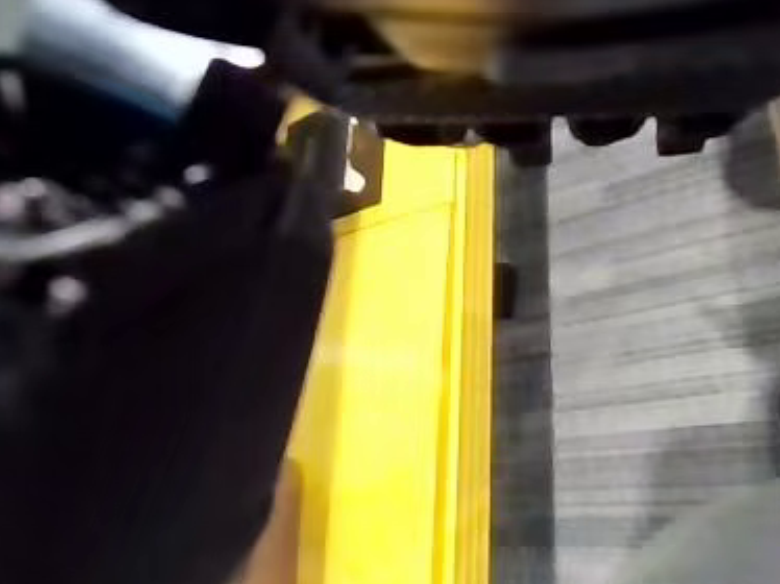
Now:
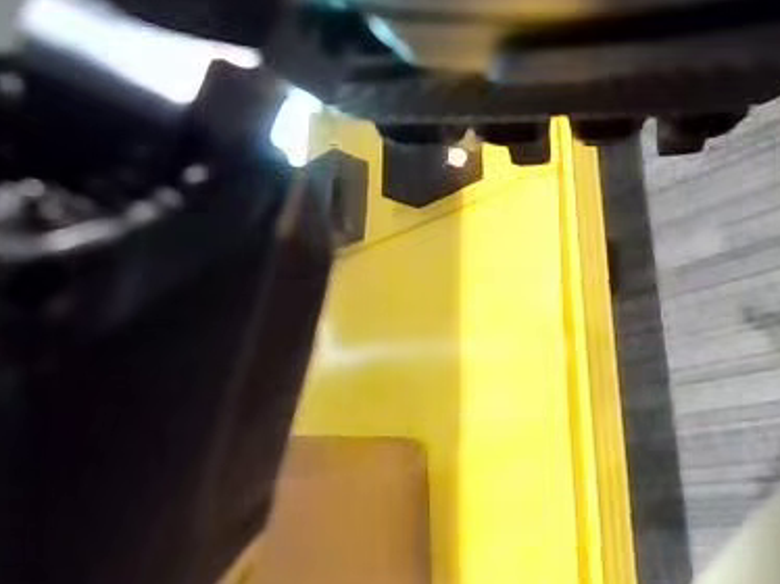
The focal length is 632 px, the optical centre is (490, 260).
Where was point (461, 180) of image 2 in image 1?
[359, 203]
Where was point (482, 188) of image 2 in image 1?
[381, 211]
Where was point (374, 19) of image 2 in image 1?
on the gripper
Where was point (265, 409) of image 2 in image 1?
on the gripper
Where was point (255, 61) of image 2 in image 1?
on the gripper
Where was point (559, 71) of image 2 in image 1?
on the gripper
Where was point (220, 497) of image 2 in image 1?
on the gripper
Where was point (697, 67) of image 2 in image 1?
on the gripper
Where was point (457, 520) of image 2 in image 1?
[331, 535]
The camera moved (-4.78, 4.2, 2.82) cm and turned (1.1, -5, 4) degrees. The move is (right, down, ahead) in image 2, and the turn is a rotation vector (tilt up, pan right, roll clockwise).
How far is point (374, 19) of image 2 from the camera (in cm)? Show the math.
In image 1: it moves with the camera, so can't triangulate
Depth ≈ 5.9 cm
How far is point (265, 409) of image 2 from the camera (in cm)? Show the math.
In image 1: it moves with the camera, so can't triangulate
Depth ≈ 6.7 cm
